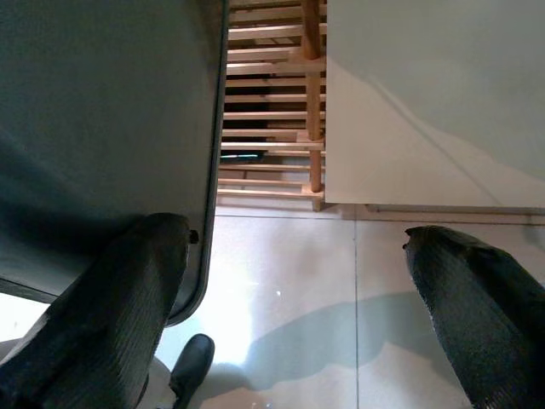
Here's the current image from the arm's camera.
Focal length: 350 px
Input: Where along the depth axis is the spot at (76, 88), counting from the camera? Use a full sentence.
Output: In camera coordinates, the spot at (76, 88) has a depth of 81 mm.
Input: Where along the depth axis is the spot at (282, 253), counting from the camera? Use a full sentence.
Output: In camera coordinates, the spot at (282, 253) has a depth of 753 mm.
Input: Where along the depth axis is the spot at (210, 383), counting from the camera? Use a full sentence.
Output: In camera coordinates, the spot at (210, 383) has a depth of 671 mm.
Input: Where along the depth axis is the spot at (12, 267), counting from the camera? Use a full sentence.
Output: In camera coordinates, the spot at (12, 267) has a depth of 75 mm.
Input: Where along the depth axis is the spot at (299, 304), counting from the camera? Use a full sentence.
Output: In camera coordinates, the spot at (299, 304) has a depth of 705 mm.
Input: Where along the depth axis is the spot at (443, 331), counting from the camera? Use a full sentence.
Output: In camera coordinates, the spot at (443, 331) has a depth of 85 mm.
